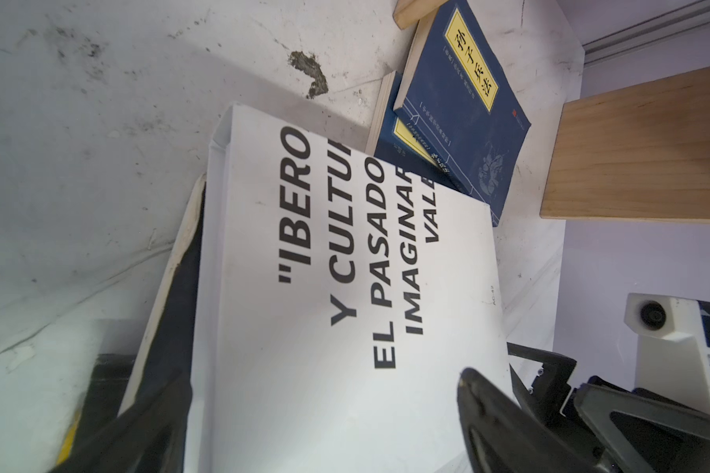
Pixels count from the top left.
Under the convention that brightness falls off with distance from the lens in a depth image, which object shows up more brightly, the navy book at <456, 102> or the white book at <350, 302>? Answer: The white book
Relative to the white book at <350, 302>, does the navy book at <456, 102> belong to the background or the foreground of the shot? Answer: The background
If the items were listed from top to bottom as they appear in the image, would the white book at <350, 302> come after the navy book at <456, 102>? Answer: Yes
